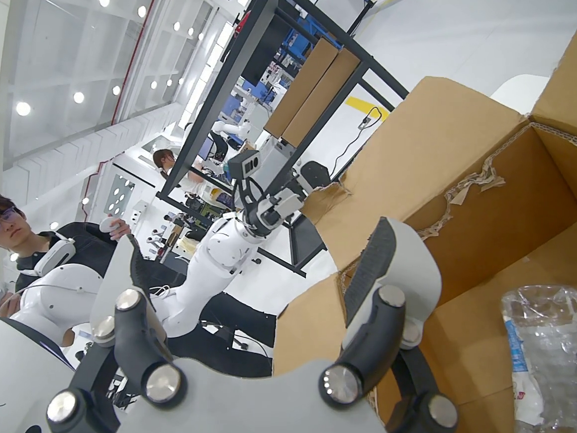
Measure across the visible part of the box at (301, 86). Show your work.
True span: about 30.1 cm
Edges: (270, 134), (330, 43)
Apparent span = sqrt((330 - 270)^2 + (134 - 43)^2) = 109 px
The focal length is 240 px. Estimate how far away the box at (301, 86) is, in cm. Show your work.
Depth = focal length * true span / apparent span = 240 * 30.1 / 109 = 66.3 cm
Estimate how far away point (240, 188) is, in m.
0.44
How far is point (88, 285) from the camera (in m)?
0.44
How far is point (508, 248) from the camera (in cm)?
26.5
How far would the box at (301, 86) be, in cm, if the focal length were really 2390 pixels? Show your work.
Depth = focal length * true span / apparent span = 2390 * 30.1 / 109 = 660.0 cm
